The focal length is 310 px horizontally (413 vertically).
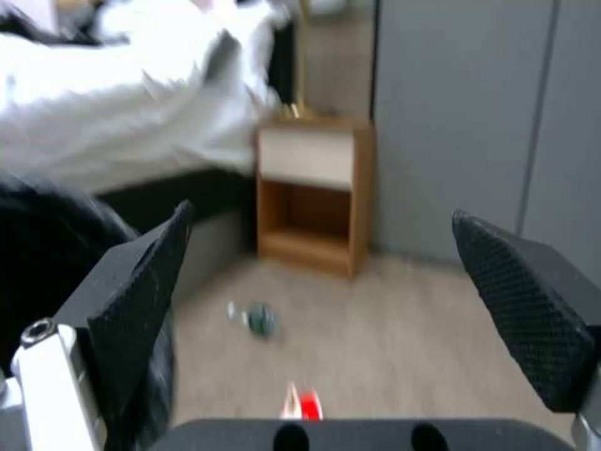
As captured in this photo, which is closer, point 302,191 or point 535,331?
point 535,331

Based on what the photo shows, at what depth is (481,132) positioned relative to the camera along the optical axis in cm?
106.2

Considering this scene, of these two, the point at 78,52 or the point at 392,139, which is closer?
the point at 78,52

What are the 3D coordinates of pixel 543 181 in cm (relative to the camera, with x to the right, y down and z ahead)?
(81.1, -10.9, 101.5)

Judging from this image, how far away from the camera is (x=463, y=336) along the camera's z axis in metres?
0.834

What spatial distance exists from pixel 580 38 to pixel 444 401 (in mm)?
927

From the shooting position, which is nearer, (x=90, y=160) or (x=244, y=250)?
(x=90, y=160)

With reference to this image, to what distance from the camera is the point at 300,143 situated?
39.85 inches

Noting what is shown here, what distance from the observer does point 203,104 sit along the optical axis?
2.863ft

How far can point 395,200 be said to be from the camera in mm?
1231

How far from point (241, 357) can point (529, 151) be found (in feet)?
3.422

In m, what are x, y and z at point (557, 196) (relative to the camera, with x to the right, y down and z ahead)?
(0.851, -0.070, 1.005)

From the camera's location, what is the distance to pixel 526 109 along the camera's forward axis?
99.7cm

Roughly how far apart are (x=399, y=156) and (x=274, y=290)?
2.035 feet

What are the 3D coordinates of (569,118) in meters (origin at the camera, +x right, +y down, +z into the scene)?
(0.847, -0.253, 0.955)

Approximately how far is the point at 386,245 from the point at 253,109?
0.677 metres

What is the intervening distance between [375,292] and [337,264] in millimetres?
156

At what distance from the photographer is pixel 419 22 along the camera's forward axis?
42.09 inches

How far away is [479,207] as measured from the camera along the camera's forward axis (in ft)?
3.642

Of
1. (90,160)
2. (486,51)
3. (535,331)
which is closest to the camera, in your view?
(535,331)

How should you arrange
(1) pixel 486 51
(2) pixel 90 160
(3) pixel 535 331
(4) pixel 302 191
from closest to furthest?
1. (3) pixel 535 331
2. (2) pixel 90 160
3. (1) pixel 486 51
4. (4) pixel 302 191

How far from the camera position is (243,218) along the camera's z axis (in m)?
1.206

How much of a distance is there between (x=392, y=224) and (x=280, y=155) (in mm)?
523
